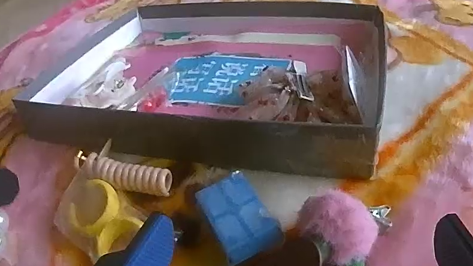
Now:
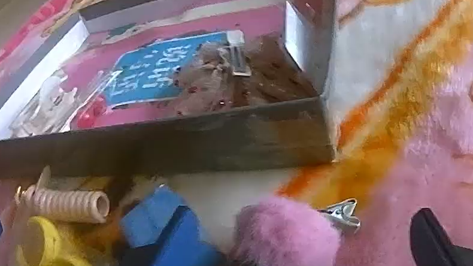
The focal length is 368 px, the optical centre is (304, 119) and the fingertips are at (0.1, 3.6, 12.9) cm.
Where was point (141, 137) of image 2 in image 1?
[199, 134]
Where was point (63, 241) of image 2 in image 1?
[124, 204]
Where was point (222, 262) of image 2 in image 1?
[282, 237]
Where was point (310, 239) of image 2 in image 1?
[363, 224]
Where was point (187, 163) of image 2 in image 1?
[250, 160]
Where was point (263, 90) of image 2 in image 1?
[321, 114]
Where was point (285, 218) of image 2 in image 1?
[347, 206]
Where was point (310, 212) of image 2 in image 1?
[362, 206]
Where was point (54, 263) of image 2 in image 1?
[115, 222]
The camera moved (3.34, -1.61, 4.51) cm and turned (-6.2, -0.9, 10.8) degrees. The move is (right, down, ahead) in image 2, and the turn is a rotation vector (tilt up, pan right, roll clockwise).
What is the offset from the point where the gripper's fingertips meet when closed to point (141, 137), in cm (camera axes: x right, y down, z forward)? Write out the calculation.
Match in image 1: (199, 134)
Lens distortion: too large to triangulate
Estimated depth: about 16.9 cm
Right of the camera: about -8.1 cm
Down from the camera: about 0.9 cm
Offset = (right, down, depth) - fingertips = (-8.1, 0.9, 16.9) - (0.1, 3.6, 12.9) = (-8.2, -2.7, 4.0) cm
If I closed now, would that point be between the fingertips? no
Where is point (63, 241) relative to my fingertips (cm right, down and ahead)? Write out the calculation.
Match in image 1: (124, 204)
Lens distortion: too large to triangulate
Estimated depth: about 15.6 cm
Right of the camera: about -12.8 cm
Down from the camera: about 6.4 cm
Offset = (right, down, depth) - fingertips = (-12.8, 6.4, 15.6) - (0.1, 3.6, 12.9) = (-12.9, 2.8, 2.7) cm
If I closed now, would that point be between the fingertips? no
